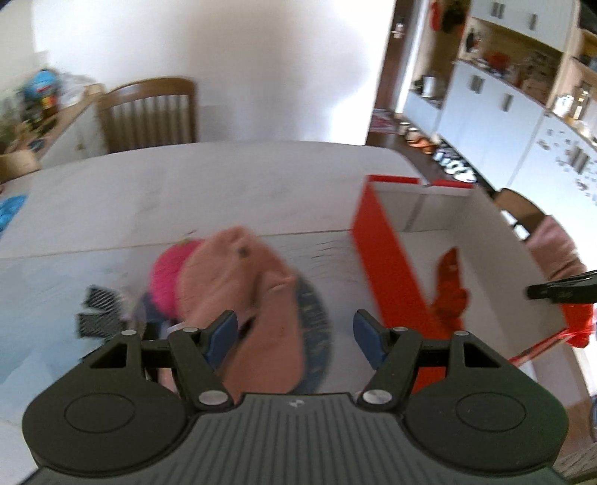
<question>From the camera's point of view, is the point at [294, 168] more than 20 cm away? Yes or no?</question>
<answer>Yes</answer>
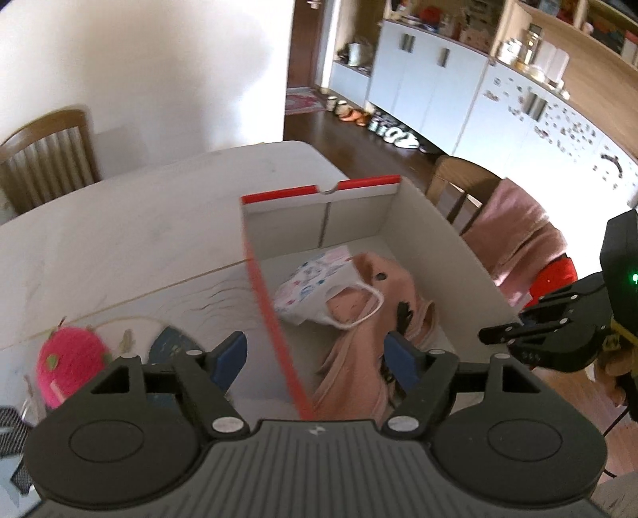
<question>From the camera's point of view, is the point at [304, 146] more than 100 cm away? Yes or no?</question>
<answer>No</answer>
